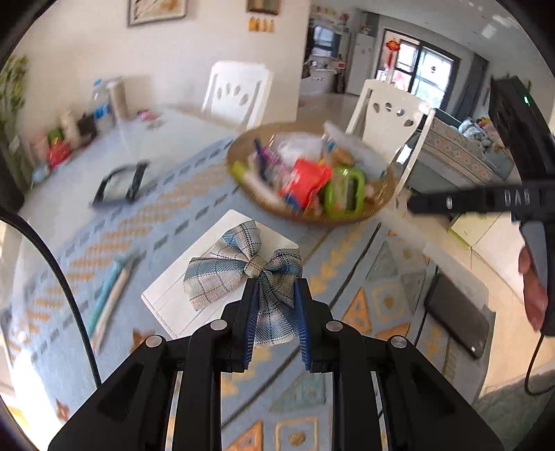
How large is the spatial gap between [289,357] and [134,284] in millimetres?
212

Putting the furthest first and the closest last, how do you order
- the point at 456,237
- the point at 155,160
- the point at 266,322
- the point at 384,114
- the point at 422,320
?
the point at 456,237 → the point at 384,114 → the point at 155,160 → the point at 422,320 → the point at 266,322

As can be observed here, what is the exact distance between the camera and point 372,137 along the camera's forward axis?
2.908 ft

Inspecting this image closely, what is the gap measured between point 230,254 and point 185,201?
0.240m

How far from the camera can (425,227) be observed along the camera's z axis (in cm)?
140.6

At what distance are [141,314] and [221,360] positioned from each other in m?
0.209

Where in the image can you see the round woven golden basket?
(382,198)

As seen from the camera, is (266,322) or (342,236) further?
(342,236)

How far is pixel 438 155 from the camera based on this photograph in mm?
1292

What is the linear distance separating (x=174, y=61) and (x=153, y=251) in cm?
91.0

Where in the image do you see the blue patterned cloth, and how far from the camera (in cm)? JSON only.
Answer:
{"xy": [167, 215], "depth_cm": 30.8}

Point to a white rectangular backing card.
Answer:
(169, 290)

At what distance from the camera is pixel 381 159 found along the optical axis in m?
0.293

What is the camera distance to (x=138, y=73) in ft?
1.826

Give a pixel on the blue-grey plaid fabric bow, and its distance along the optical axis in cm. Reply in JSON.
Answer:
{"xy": [239, 269], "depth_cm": 12.5}

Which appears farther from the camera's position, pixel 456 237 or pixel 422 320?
pixel 456 237

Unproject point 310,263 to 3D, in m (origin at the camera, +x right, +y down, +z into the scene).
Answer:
(0.046, 0.042, 0.274)

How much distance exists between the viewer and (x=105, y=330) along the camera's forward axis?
0.597ft

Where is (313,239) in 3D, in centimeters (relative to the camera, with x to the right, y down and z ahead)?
(5.4, 1.0, 29.9)

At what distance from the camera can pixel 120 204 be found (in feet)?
1.018

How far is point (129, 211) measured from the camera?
1.010 ft
